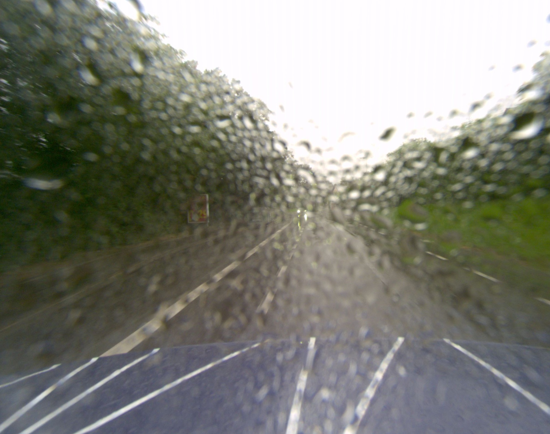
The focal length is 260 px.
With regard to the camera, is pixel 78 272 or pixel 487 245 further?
pixel 78 272

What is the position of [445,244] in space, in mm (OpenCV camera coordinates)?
(6156, 1012, 8561)

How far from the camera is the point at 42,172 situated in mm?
7367

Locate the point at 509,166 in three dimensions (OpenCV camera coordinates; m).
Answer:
(8.68, -1.84, 8.32)

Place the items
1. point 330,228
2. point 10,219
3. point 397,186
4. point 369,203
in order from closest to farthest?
point 10,219, point 330,228, point 397,186, point 369,203

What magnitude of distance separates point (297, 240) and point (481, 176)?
8518 millimetres

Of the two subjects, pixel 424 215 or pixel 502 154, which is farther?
pixel 424 215

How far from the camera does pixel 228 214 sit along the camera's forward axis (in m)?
24.5

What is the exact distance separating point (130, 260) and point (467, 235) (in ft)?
36.5

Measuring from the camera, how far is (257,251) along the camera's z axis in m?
10.1

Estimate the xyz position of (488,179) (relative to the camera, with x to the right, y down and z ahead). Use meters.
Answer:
(9.00, -1.56, 9.64)

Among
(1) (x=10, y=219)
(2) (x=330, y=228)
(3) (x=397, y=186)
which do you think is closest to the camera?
(1) (x=10, y=219)

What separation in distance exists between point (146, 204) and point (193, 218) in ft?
15.0

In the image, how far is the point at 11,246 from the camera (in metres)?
7.17

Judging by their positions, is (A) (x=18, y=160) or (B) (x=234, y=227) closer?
(A) (x=18, y=160)

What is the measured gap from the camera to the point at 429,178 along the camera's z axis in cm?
1436

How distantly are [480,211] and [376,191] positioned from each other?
17282 millimetres

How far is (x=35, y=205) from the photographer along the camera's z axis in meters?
8.21

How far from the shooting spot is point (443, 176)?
43.1 feet

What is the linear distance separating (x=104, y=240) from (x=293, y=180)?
116 feet

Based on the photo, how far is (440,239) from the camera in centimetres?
904

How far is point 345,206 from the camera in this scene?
52172 mm

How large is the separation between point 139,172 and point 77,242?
175 inches
